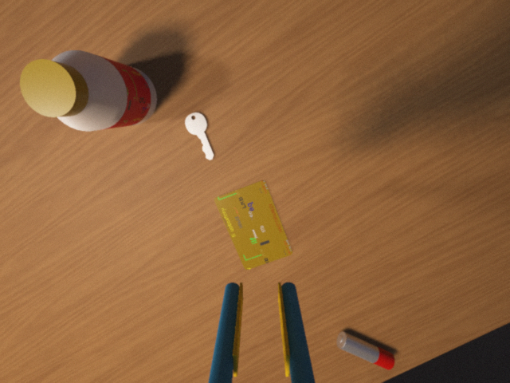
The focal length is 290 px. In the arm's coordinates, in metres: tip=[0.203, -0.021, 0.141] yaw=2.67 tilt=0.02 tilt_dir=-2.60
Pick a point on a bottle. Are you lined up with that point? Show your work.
Bottle: at (88, 91)
Going straight down, the gripper lands at: (257, 194)
Error right in the image: about -0.100 m
Error up in the image: about 0.094 m
Image right, in the arm's axes = (cos(yaw), sin(yaw)) = (cos(2.67), sin(2.67)) = (-0.891, 0.454)
Image up, in the arm's axes = (-sin(yaw), cos(yaw)) = (-0.454, -0.891)
Move = error right * image right + error up * image up = -0.100 * (-0.891, 0.454) + 0.094 * (-0.454, -0.891) = (0.046, -0.129) m
Goal = tip + move = (0.203, -0.021) + (0.046, -0.129) = (0.249, -0.150) m
Distance to move = sqrt(0.046^2 + (-0.129)^2) = 0.137 m
Lined up (within 0.02 m)? 0.137 >= 0.02, so no
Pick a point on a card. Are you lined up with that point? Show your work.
Card: at (253, 225)
Going straight down, the gripper lands at: (257, 194)
Error right in the image: about -0.004 m
Error up in the image: about -0.031 m
Image right, in the arm's axes = (cos(yaw), sin(yaw)) = (cos(2.67), sin(2.67)) = (-0.891, 0.454)
Image up, in the arm's axes = (-sin(yaw), cos(yaw)) = (-0.454, -0.891)
Move = error right * image right + error up * image up = -0.004 * (-0.891, 0.454) + (-0.031) * (-0.454, -0.891) = (0.018, 0.026) m
Goal = tip + move = (0.203, -0.021) + (0.018, 0.026) = (0.221, 0.005) m
Distance to move = sqrt(0.018^2 + 0.026^2) = 0.032 m
Lined up (within 0.02 m)? 0.032 >= 0.02, so no
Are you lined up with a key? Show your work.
Key: at (199, 131)
Going straight down, the gripper lands at: (257, 194)
Error right in the image: about -0.052 m
Error up in the image: about 0.063 m
Image right, in the arm's axes = (cos(yaw), sin(yaw)) = (cos(2.67), sin(2.67)) = (-0.891, 0.454)
Image up, in the arm's axes = (-sin(yaw), cos(yaw)) = (-0.454, -0.891)
Move = error right * image right + error up * image up = -0.052 * (-0.891, 0.454) + 0.063 * (-0.454, -0.891) = (0.018, -0.080) m
Goal = tip + move = (0.203, -0.021) + (0.018, -0.080) = (0.221, -0.101) m
Distance to move = sqrt(0.018^2 + (-0.080)^2) = 0.082 m
Lined up (within 0.02 m)? 0.082 >= 0.02, so no
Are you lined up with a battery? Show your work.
Battery: at (365, 350)
Going straight down, the gripper lands at: (257, 194)
Error right in the image: about 0.115 m
Error up in the image: about -0.176 m
Image right, in the arm's axes = (cos(yaw), sin(yaw)) = (cos(2.67), sin(2.67)) = (-0.891, 0.454)
Image up, in the arm's axes = (-sin(yaw), cos(yaw)) = (-0.454, -0.891)
Move = error right * image right + error up * image up = 0.115 * (-0.891, 0.454) + (-0.176) * (-0.454, -0.891) = (-0.023, 0.209) m
Goal = tip + move = (0.203, -0.021) + (-0.023, 0.209) = (0.180, 0.188) m
Distance to move = sqrt((-0.023)^2 + 0.209^2) = 0.210 m
Lined up (within 0.02 m)? 0.210 >= 0.02, so no
